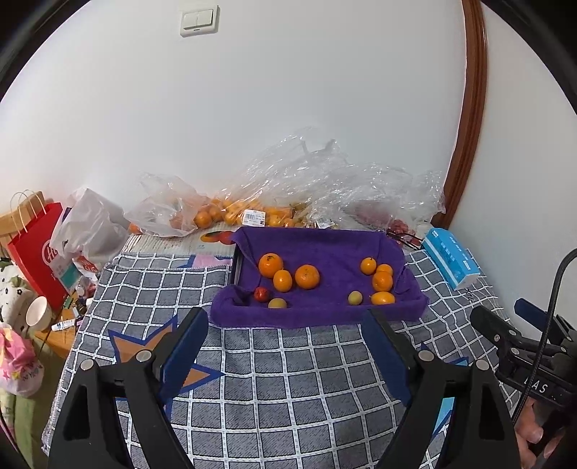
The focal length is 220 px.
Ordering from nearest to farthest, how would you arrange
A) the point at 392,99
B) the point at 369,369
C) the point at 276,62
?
the point at 369,369
the point at 276,62
the point at 392,99

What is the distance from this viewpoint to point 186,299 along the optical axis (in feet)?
1.100

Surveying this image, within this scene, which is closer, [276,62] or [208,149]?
[276,62]

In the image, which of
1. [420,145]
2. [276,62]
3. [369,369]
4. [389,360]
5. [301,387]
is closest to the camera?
[389,360]

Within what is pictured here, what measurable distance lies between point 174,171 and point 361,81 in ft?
1.731

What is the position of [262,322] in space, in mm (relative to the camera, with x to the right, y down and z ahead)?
(-32, 103, 307)

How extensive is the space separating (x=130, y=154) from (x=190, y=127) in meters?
0.190

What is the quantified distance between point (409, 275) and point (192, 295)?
0.394 metres

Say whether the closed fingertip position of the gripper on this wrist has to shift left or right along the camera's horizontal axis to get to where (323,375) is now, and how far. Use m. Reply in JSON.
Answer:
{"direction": "right", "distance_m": 0.051}

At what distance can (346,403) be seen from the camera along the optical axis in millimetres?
223

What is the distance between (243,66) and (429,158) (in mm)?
585

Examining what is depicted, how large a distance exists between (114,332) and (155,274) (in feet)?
0.467

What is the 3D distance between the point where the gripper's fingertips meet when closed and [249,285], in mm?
245

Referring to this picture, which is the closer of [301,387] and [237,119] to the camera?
[301,387]

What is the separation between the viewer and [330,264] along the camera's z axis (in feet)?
1.401

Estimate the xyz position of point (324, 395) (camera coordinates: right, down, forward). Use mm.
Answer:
(51, 184, 235)

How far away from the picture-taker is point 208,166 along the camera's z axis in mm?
505

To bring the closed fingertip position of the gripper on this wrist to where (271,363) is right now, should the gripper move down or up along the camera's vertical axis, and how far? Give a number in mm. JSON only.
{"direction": "down", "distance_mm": 115}

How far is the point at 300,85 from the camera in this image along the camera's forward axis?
0.407 meters

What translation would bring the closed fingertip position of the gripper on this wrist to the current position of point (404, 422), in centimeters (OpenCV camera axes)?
(3.4, 1.4, -8.9)

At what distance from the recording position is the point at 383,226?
490 millimetres

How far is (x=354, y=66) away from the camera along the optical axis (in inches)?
14.82

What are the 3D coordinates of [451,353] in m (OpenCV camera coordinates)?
(0.282, 0.174, 0.267)

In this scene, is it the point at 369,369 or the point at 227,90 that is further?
the point at 227,90

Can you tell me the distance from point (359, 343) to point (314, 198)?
32.8cm

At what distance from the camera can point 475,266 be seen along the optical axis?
368 millimetres

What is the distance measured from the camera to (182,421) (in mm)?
184
